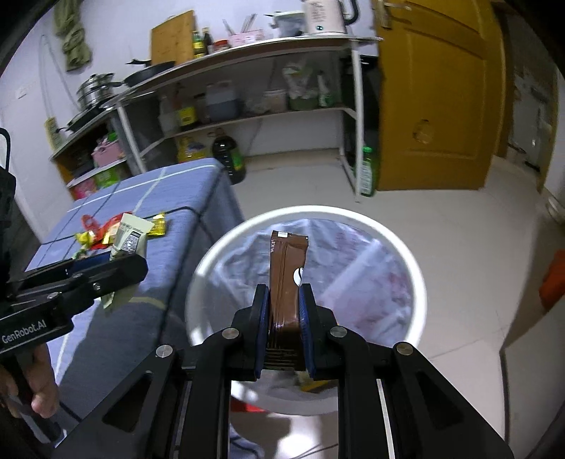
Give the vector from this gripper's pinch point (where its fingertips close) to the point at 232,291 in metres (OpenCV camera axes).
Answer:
(-0.063, 0.032, 0.137)

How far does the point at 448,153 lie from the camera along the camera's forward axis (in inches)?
31.27

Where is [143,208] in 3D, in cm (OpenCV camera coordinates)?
(-24.6, -5.2, 33.1)

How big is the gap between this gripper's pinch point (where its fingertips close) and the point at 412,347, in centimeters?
8.2

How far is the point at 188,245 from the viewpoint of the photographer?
0.261 meters

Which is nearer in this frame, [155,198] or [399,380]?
[399,380]

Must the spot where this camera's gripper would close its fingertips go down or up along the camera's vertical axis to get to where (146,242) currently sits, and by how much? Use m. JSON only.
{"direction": "up", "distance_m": 0.034}

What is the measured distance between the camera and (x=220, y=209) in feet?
1.249

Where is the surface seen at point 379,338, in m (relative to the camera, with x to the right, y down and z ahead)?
(0.108, 0.112, 0.206)

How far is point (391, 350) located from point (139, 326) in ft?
0.671

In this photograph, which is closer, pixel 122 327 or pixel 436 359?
pixel 122 327

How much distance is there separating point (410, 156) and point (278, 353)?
3.432 ft

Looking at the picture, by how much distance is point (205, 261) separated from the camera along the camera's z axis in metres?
0.239

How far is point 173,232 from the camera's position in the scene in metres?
0.258

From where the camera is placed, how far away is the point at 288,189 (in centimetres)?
110.0

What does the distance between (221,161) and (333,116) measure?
68.6 cm

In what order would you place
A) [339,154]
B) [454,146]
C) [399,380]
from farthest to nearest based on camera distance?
[339,154] > [454,146] > [399,380]

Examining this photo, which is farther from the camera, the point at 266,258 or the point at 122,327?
the point at 266,258

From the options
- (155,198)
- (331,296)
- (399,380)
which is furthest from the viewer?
(155,198)

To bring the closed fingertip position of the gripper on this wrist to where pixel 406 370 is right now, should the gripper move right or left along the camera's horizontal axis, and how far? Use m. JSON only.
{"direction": "right", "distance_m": 0.039}

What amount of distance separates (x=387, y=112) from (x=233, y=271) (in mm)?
876

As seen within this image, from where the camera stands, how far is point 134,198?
0.372 meters

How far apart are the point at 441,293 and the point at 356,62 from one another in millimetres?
824

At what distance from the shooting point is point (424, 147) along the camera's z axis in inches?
31.31

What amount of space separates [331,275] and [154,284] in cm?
23.2

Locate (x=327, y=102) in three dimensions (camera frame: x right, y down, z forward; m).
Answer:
(0.220, -0.651, 0.885)

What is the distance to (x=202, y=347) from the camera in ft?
0.222
